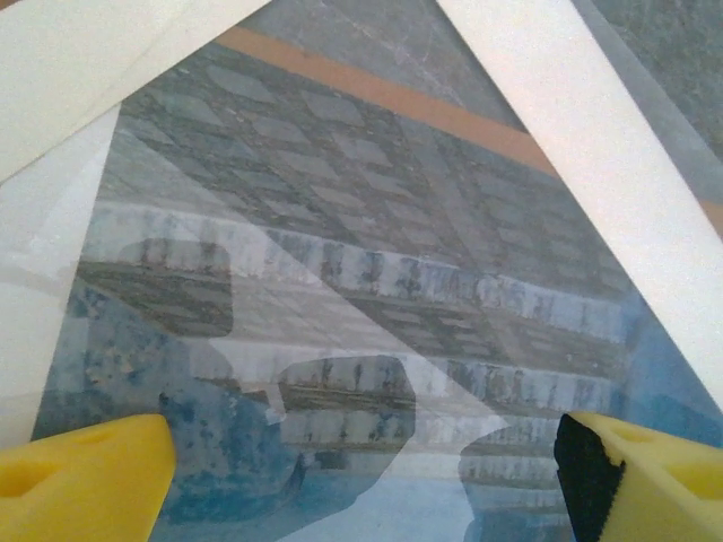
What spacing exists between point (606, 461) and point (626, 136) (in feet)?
0.424

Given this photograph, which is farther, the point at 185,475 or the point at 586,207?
the point at 586,207

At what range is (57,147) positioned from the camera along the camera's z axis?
90mm

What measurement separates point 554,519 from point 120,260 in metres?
0.144

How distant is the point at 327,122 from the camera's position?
0.114 m

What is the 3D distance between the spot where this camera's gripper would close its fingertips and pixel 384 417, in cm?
2.3

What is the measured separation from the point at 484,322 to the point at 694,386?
10.3 cm

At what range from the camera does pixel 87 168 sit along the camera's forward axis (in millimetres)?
92

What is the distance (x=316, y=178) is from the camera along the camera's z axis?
0.112 metres

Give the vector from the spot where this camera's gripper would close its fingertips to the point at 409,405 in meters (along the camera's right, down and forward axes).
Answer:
(0.013, 0.001, 0.025)

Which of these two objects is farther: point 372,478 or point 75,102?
point 372,478

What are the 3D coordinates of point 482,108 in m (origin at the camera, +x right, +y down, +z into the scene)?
(0.039, -0.050, 0.135)

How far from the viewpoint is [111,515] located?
0.074m

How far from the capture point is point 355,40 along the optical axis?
119 mm

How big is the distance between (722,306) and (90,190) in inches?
8.70

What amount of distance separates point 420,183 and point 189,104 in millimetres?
62

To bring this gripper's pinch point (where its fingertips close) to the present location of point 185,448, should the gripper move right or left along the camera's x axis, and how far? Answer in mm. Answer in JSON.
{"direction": "left", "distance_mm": 38}

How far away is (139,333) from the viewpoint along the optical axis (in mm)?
95

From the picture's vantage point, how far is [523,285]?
0.136 m

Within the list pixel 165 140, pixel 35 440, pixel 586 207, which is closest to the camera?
pixel 35 440

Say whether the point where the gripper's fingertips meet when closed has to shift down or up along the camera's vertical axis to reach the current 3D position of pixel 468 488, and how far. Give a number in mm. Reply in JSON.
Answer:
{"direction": "down", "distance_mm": 26}

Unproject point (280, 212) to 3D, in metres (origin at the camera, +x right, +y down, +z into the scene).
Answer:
(-0.018, -0.014, 0.108)

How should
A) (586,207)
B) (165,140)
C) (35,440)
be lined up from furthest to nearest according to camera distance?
(586,207), (165,140), (35,440)

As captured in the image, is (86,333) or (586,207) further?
(586,207)

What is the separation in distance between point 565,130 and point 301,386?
0.118 meters

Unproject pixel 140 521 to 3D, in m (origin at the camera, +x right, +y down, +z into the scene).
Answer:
(-0.041, 0.047, 0.083)

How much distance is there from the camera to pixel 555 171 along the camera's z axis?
0.144 meters
